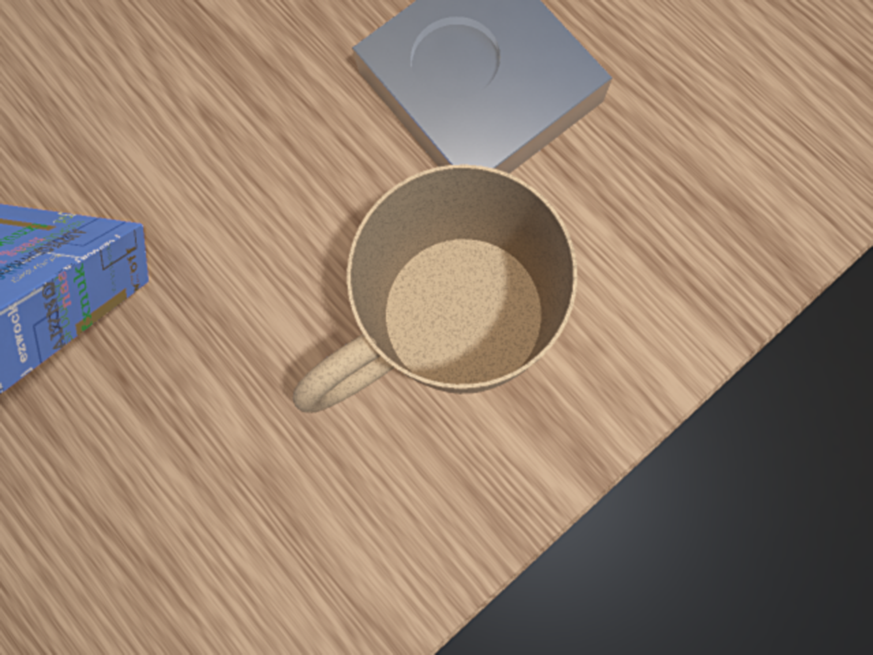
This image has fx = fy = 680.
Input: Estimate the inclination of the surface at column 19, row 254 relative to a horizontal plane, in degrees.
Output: 53
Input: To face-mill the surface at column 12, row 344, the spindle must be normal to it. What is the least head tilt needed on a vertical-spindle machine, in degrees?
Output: 90
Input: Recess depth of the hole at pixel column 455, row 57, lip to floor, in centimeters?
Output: 0.5
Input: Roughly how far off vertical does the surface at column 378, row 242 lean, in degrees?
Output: 2
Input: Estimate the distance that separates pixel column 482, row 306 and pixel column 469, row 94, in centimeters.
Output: 9.4
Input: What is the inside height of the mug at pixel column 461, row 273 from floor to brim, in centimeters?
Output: 7.1
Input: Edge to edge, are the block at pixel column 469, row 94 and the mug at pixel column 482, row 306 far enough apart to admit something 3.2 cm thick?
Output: nope
